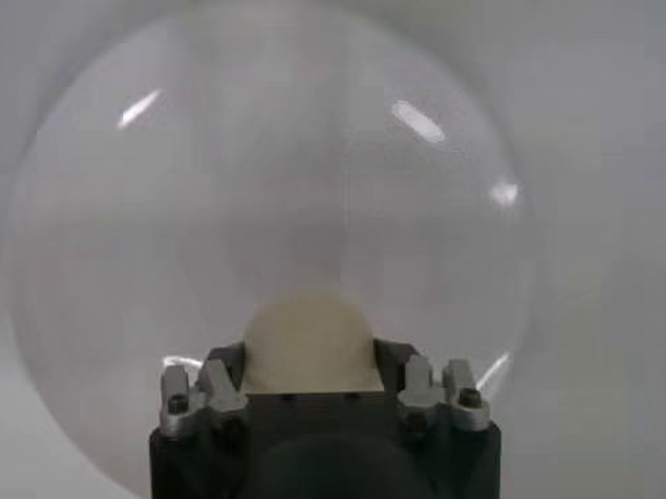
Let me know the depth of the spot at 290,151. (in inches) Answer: Approximately 11.4 inches
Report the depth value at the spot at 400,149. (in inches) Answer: Approximately 11.6 inches
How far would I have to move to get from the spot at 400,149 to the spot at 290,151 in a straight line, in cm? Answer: Approximately 7.1 centimeters
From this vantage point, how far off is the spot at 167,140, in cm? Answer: Approximately 27.3 centimeters
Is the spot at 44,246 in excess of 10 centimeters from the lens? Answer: Yep
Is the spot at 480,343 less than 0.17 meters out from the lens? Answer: Nope
